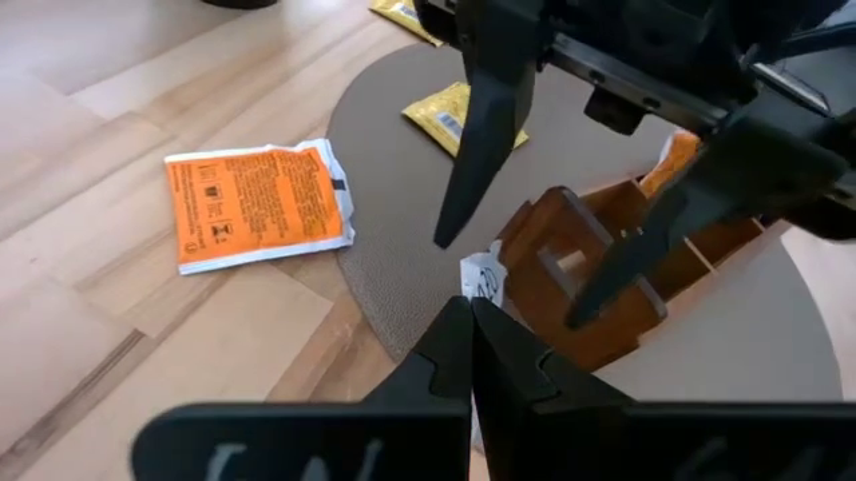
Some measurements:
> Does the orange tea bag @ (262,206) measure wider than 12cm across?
nope
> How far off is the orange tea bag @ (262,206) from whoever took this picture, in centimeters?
19.6cm
